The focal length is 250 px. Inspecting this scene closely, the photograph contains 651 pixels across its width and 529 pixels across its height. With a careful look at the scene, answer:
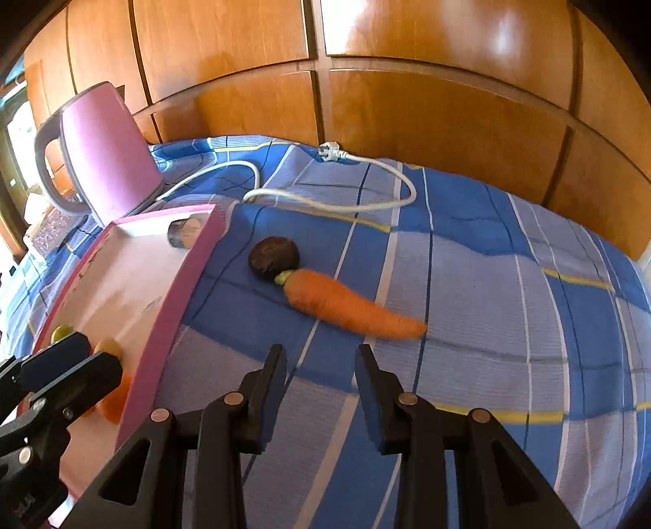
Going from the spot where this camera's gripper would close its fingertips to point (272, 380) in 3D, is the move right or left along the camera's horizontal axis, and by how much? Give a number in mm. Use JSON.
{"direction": "left", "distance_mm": 19}

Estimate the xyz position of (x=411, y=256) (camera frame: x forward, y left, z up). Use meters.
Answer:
(0.209, -0.080, 0.025)

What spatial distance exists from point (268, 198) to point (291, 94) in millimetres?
198

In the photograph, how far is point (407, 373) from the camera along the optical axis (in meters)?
0.15

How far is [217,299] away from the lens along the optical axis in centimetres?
19.5

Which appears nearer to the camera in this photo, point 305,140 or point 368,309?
point 368,309

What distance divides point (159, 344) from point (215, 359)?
0.04 meters

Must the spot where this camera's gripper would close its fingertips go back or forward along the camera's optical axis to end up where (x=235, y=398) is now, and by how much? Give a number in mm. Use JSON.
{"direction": "back", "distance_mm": 55}

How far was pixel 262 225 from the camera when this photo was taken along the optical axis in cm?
24.1

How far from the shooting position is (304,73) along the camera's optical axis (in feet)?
0.89

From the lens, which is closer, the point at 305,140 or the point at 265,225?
the point at 265,225

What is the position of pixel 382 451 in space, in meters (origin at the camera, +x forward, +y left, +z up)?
(0.063, -0.019, -0.052)

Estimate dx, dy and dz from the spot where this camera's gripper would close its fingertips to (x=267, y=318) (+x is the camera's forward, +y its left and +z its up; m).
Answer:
(0.053, 0.040, 0.011)

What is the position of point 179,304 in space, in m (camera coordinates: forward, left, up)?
(0.175, 0.111, -0.016)

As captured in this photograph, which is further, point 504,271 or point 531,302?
point 504,271

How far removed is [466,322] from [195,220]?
266 millimetres

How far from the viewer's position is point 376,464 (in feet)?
0.37

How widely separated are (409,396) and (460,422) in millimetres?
21

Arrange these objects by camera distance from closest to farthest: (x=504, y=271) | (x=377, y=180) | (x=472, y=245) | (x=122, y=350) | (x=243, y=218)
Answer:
(x=122, y=350)
(x=504, y=271)
(x=472, y=245)
(x=243, y=218)
(x=377, y=180)

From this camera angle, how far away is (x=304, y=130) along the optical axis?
344 millimetres

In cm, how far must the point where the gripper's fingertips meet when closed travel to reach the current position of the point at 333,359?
3.5

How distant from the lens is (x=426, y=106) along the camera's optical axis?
0.26 meters

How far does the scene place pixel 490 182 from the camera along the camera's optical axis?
29.9 centimetres

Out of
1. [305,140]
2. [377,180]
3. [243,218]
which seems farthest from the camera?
[305,140]

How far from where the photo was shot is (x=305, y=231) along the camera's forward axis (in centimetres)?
23.2

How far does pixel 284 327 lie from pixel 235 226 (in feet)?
0.44

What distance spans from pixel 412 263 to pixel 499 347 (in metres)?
0.10
